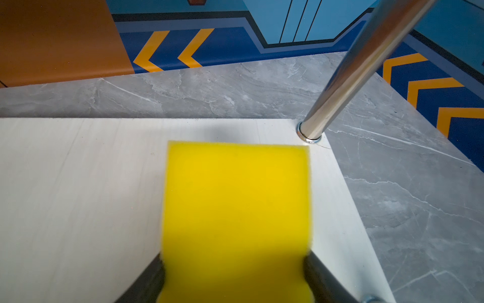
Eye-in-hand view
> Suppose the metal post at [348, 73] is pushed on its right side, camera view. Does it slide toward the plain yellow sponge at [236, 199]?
Yes.
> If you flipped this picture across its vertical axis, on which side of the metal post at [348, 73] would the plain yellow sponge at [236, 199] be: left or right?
Right.
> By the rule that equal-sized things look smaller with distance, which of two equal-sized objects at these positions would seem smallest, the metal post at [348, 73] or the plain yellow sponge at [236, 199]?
The metal post.
